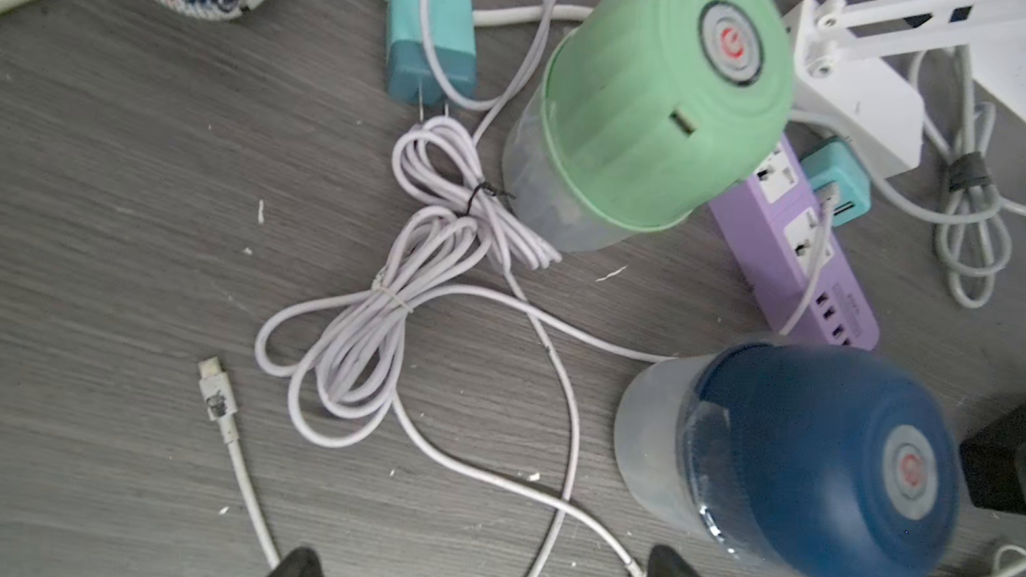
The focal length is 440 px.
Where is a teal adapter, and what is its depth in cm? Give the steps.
Location: (831, 165)
Edges: (820, 148), (859, 215)
Size in pixels = √((859 - 820)² + (215 - 148)²) = 78 px
True size ≈ 5.0 cm
Depth = focal length · true size / size in pixels = 440 · 5.0 / 78 = 28.2 cm
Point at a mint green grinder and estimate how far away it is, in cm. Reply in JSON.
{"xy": [655, 114], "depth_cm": 14.4}
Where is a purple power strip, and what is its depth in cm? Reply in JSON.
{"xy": [765, 212], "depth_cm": 26.1}
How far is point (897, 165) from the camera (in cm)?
34.0
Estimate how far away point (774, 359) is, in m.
0.17
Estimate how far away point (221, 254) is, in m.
0.19
